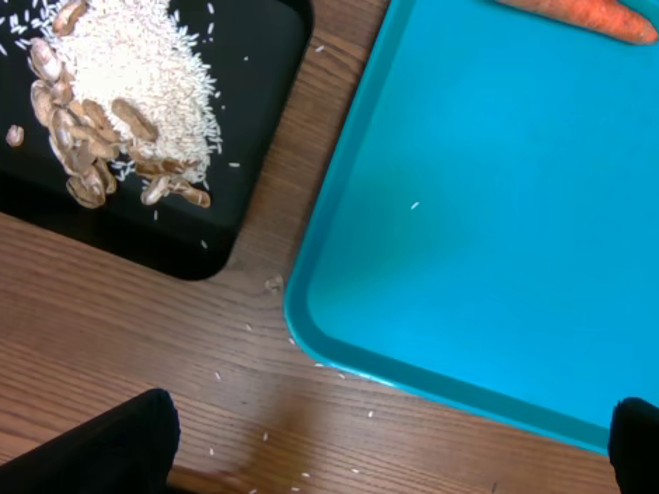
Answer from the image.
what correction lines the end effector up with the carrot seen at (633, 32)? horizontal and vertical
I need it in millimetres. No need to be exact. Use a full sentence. 146 millimetres to the right and 72 millimetres up should do it.
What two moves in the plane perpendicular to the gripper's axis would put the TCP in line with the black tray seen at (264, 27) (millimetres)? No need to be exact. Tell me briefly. It's 80 millimetres to the left and 75 millimetres up.
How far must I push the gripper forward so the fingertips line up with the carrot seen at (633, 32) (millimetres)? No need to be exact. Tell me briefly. That'd be 239 millimetres.
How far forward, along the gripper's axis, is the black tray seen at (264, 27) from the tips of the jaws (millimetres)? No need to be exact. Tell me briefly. Looks like 238 millimetres.
